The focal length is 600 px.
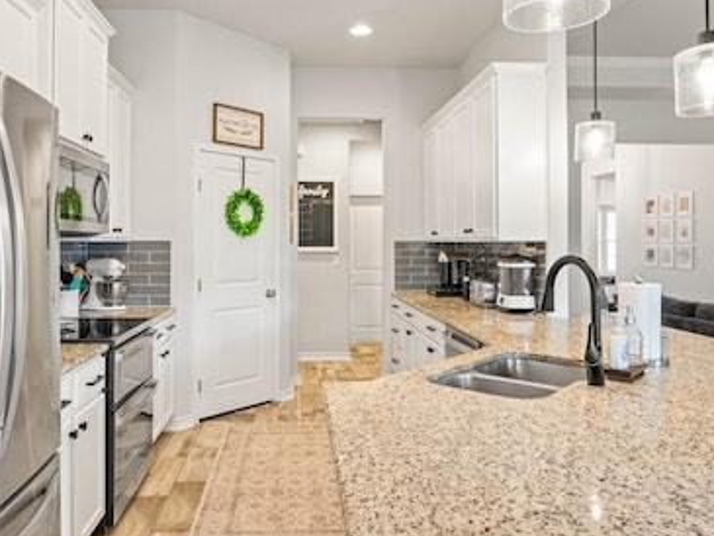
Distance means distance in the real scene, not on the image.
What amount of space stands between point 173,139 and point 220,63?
2.46 feet

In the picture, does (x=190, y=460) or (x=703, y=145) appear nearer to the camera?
(x=190, y=460)

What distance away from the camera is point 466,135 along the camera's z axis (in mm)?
4308

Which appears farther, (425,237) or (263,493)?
(425,237)

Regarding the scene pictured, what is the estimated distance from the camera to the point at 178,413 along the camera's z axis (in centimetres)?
417

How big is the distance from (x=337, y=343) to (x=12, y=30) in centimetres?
532

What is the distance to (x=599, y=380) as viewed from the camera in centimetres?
169

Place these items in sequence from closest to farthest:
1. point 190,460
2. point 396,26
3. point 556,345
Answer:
point 556,345 → point 190,460 → point 396,26

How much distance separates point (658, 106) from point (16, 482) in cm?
683

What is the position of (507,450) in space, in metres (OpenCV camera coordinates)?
(0.27, 0.34, 1.14)

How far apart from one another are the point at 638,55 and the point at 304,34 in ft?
10.9

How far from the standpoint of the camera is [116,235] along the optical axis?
3.86 m

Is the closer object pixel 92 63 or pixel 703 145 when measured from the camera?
pixel 92 63

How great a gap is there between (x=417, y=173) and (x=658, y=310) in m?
3.74

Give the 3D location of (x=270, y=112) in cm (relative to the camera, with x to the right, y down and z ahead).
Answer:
(-72, -129, 487)

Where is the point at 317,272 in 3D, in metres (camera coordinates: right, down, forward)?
(-0.49, 0.05, 7.15)

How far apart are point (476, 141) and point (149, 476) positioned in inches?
116

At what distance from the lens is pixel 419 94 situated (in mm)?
5613

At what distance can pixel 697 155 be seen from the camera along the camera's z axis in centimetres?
646

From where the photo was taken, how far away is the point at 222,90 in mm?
4488

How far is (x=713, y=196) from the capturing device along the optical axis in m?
6.45

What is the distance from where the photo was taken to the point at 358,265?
24.8 feet

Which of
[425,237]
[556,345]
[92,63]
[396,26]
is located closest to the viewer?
[556,345]
